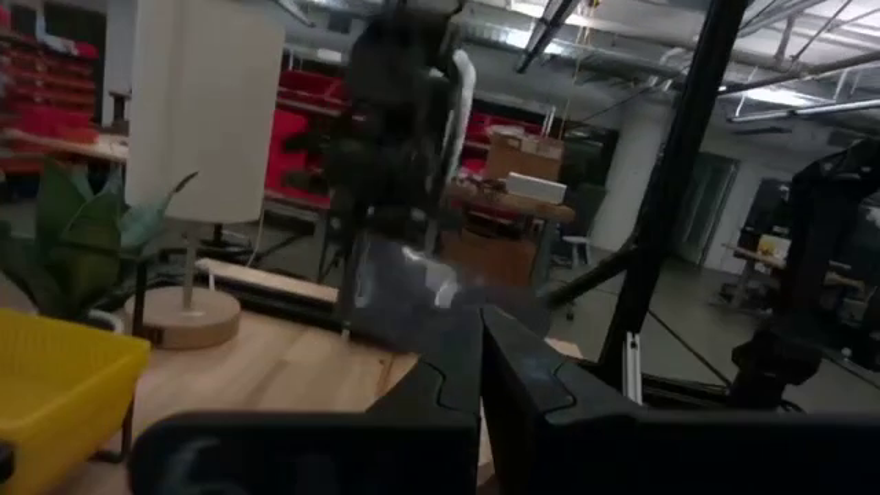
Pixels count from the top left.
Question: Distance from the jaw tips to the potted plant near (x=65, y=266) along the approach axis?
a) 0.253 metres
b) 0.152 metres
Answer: a)

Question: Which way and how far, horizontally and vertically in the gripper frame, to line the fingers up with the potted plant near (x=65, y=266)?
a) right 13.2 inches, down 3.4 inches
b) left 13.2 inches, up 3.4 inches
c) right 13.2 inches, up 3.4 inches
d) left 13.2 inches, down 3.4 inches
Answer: d)

